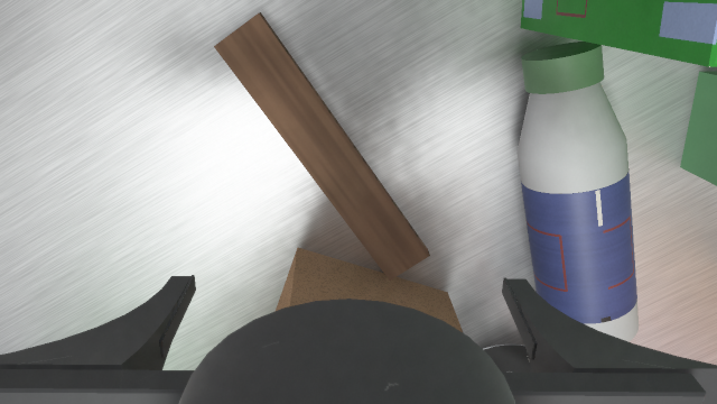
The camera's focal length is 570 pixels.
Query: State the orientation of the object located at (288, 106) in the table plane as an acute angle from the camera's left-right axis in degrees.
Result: 56
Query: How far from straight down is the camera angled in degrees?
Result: 21
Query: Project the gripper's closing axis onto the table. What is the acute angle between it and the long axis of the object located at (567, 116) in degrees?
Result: 76
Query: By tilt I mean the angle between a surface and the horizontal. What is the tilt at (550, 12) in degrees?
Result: 90
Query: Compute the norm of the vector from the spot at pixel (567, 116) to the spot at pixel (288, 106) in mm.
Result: 112
